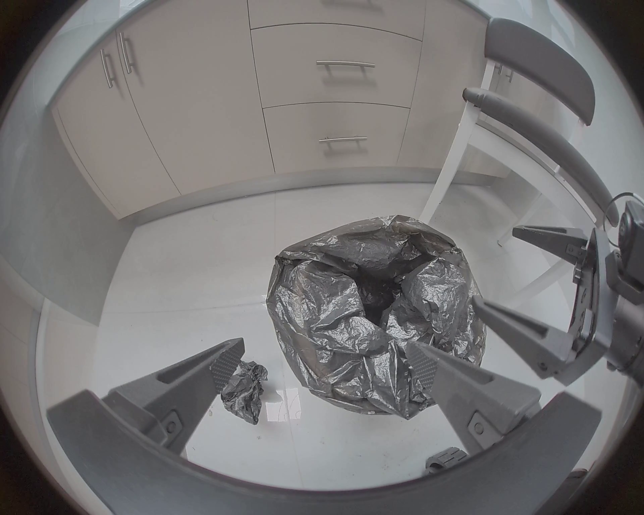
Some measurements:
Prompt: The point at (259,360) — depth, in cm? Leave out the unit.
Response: 34.4

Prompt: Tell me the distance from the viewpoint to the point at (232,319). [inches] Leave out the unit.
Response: 15.6

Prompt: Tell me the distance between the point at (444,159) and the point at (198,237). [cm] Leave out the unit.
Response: 102.3

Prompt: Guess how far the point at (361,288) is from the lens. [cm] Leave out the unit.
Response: 24.2

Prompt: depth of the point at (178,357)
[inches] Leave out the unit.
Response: 13.0

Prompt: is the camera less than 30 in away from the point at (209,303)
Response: yes

